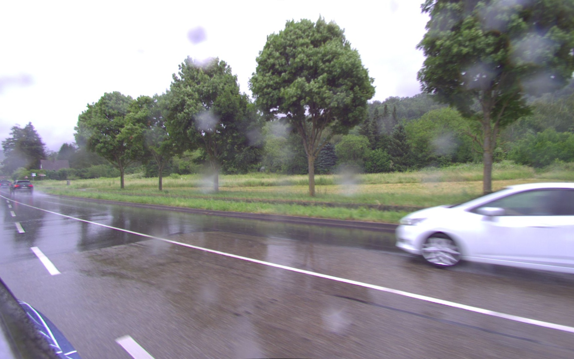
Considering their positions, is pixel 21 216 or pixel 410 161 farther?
pixel 410 161

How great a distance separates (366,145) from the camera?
6593 cm

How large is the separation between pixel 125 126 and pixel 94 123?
5964 millimetres

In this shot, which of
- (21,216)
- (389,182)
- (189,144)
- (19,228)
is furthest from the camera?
(389,182)

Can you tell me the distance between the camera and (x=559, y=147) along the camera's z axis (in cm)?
4765

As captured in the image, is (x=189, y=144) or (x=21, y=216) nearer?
(x=21, y=216)

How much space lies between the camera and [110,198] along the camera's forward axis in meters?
22.2

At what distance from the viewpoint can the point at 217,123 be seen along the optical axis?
2268 centimetres

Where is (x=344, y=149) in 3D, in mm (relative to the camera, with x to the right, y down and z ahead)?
(14023, -6327, 67154)

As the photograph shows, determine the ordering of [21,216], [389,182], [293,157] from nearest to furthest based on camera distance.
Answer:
[21,216] → [389,182] → [293,157]

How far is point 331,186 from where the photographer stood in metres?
32.2

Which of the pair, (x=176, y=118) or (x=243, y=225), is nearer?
(x=243, y=225)

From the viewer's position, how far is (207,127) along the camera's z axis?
22618 mm

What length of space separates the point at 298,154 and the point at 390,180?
3999cm

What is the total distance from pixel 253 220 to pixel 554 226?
10180mm

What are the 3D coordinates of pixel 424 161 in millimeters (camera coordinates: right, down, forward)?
(29363, -3332, 61919)

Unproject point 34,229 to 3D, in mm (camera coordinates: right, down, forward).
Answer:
(-8172, 1635, 9836)

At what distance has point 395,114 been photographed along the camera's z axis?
7216cm

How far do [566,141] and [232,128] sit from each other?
56613 millimetres

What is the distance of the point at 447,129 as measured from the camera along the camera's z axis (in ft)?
200

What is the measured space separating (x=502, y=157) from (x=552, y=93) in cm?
4256

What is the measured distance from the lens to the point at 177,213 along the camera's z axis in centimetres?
1665

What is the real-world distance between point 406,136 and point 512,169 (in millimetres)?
23987
